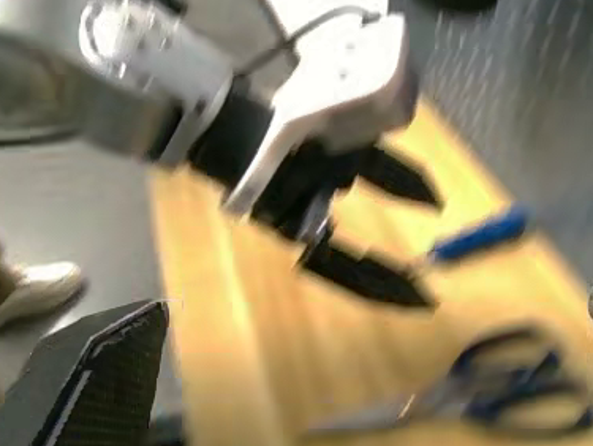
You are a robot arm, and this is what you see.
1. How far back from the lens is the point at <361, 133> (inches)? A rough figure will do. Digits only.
11
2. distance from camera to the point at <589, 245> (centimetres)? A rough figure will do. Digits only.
43
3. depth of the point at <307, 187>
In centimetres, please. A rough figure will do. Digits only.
30
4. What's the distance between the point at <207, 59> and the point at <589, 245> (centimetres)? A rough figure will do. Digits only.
30
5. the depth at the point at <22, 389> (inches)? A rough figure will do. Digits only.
3
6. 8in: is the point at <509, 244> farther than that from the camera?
Yes
